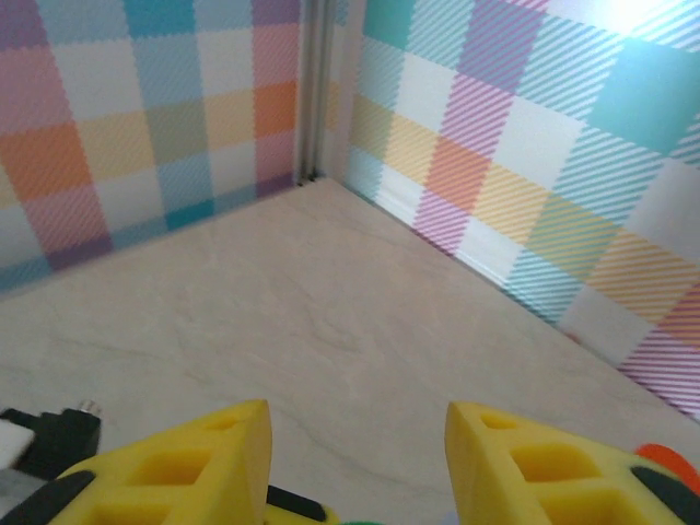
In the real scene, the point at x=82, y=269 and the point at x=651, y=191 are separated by 681 millimetres, point to point.
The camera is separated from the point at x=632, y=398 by 506 millimetres.
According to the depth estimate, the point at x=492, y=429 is 76 millimetres from the camera.
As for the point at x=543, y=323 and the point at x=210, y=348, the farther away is the point at x=543, y=323.
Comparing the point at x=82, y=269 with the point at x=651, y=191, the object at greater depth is the point at x=82, y=269.
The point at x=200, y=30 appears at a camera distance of 568 millimetres.
